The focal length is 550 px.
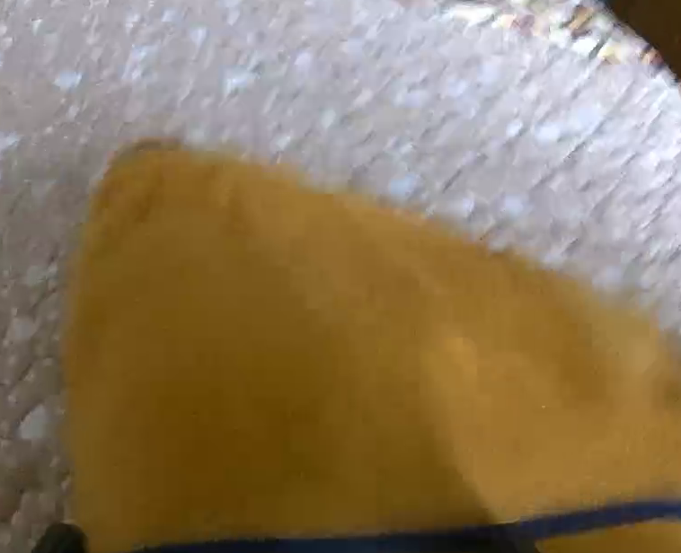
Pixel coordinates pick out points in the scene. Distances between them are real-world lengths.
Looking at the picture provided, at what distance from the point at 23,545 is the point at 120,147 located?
0.17 meters

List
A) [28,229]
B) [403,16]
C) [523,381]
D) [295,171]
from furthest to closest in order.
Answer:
[403,16] > [295,171] > [28,229] > [523,381]

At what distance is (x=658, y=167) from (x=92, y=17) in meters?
0.40

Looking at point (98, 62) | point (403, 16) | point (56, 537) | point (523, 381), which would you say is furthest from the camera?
point (403, 16)

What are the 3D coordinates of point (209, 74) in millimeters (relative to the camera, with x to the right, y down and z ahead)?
(-68, -113, 284)

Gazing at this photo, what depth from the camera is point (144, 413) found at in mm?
103

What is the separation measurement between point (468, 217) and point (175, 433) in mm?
179

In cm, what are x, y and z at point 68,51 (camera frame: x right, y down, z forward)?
(-15.7, -14.4, 28.7)

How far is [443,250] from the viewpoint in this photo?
15.1cm

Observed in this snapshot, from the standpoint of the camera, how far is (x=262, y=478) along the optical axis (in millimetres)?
95

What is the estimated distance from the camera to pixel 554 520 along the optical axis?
0.10 meters

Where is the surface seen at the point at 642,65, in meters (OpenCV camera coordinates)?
(0.337, -0.249, 0.524)

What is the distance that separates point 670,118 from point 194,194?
0.46 m

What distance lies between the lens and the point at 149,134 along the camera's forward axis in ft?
0.79

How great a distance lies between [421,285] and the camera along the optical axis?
13.5 centimetres

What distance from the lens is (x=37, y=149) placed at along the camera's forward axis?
22.5 cm

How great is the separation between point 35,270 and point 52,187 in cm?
4.8

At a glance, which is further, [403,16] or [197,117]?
[403,16]

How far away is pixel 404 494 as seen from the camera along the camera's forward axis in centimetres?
9.9

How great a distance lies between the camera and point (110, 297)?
0.407ft

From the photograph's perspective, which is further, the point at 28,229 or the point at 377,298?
the point at 28,229

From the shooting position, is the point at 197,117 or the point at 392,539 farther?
the point at 197,117

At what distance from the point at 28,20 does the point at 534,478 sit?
401 mm
